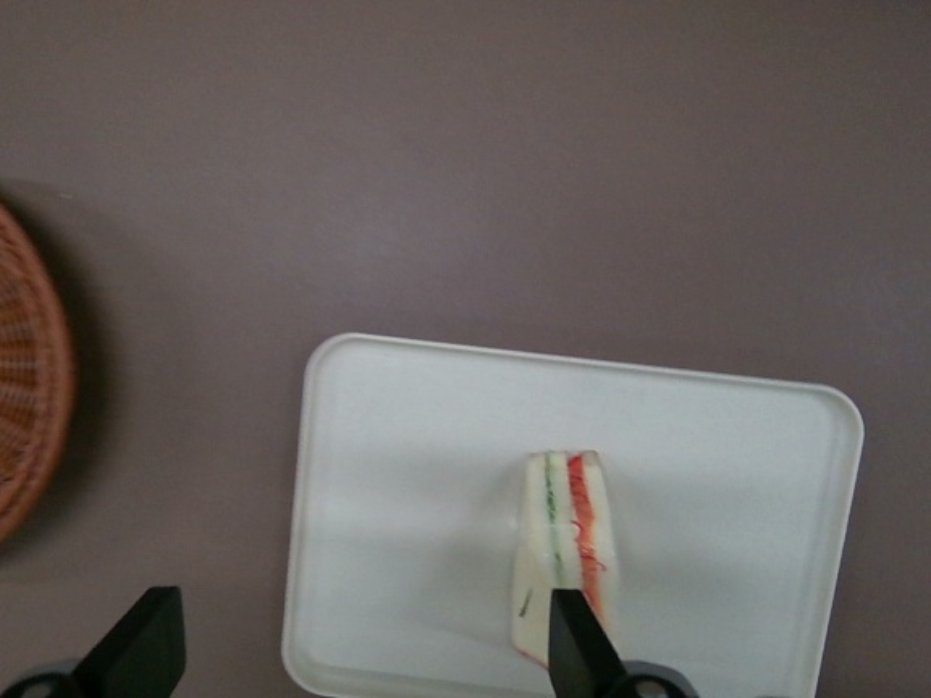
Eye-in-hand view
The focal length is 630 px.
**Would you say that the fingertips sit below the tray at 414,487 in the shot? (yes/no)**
Yes.

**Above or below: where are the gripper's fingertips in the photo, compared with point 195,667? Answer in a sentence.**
The gripper's fingertips appear above point 195,667 in the photo.

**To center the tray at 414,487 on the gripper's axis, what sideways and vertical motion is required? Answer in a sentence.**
In the gripper's frame, pointing the fingers straight at the tray at 414,487 calls for a shift of 11 mm to the right and 59 mm down.

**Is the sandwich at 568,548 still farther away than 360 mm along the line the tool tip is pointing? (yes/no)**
No.

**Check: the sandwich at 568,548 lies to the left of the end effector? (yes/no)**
No.

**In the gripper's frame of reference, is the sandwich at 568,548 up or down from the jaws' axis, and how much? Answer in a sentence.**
The up/down move of the end effector in its own frame that lines it up with the sandwich at 568,548 is 77 mm down.

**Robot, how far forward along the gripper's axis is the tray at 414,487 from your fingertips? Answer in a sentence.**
The tray at 414,487 lies ahead of the gripper tips, along the gripper axis, by 276 mm.

